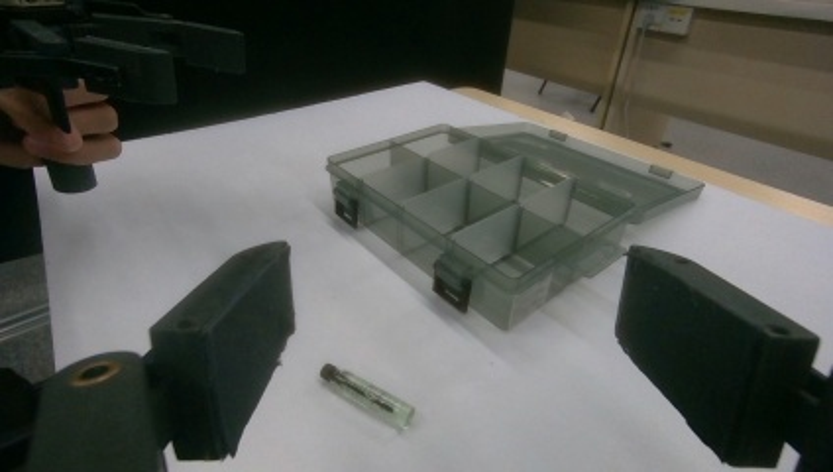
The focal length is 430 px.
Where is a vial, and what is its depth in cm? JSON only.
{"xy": [354, 388], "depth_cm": 20.9}
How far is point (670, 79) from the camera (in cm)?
151.1
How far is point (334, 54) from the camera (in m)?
1.01
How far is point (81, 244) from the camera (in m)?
0.31
